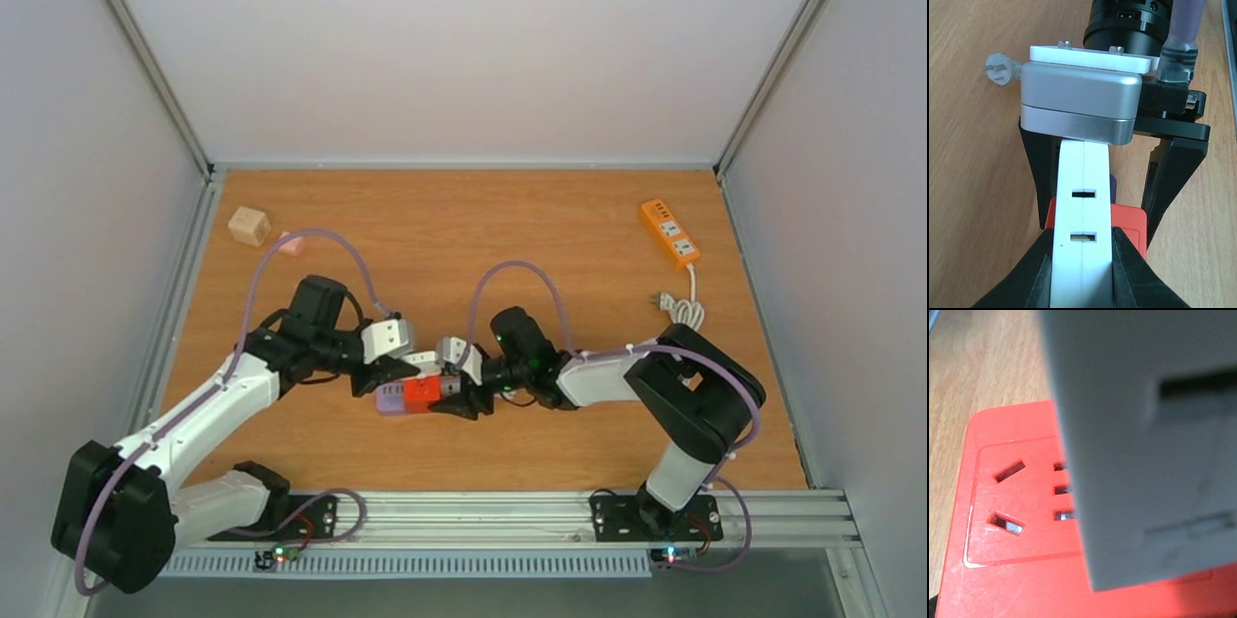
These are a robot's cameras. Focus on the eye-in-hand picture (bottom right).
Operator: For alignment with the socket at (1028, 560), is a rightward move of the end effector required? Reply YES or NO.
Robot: NO
